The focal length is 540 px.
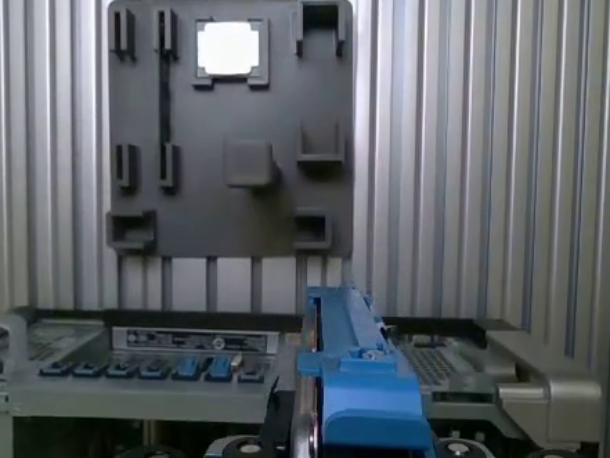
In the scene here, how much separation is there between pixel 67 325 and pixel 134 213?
0.115 m

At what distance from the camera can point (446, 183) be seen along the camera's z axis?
470 mm

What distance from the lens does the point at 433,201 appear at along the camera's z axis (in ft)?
1.542

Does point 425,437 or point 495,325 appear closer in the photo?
point 425,437

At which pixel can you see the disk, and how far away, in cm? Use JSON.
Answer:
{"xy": [305, 440], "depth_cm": 10.3}

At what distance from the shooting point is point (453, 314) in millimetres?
475

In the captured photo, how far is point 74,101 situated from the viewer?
1.530ft

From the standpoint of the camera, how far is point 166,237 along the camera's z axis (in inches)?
18.25

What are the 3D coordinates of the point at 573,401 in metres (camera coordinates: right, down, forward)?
(0.154, 0.099, 0.307)

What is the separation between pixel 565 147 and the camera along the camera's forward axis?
0.470m

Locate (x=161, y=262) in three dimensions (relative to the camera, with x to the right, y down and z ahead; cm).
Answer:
(-12.6, 2.9, 47.1)

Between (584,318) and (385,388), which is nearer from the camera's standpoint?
(385,388)

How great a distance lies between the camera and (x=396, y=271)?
47.3 cm

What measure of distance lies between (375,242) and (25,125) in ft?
1.051

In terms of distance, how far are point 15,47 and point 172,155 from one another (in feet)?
0.562

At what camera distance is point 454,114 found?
1.537 ft

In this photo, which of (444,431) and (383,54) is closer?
(444,431)

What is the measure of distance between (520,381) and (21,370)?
0.316 metres
